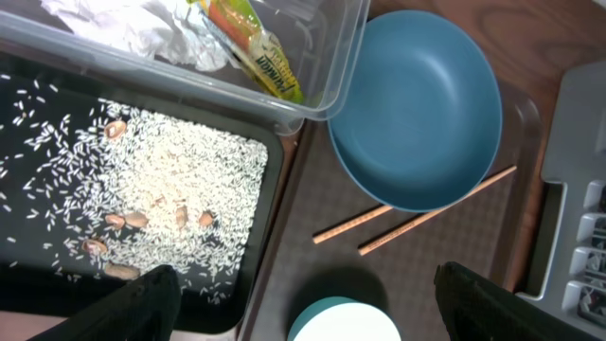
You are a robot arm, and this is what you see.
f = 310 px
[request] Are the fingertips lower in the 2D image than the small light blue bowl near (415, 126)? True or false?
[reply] True
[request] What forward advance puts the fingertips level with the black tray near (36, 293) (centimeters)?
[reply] 11.4 cm
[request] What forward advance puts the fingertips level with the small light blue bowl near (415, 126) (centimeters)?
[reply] 27.4 cm
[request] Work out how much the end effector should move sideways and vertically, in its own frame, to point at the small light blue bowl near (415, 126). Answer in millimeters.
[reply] Right by 128 mm, down by 39 mm
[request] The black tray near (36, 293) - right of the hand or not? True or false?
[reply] False
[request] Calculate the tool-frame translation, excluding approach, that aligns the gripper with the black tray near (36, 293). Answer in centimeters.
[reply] Left by 22.7 cm, down by 13.4 cm
